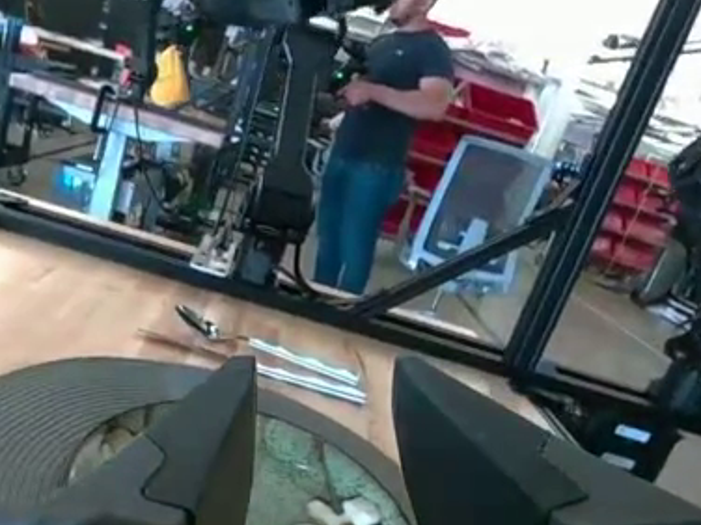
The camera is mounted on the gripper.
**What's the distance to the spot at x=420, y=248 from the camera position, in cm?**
281 centimetres

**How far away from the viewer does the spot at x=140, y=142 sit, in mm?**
2173 millimetres

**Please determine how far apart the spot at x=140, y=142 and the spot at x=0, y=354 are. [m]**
1.88 metres

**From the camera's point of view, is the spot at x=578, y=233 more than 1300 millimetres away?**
No

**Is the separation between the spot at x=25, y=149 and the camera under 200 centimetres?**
No

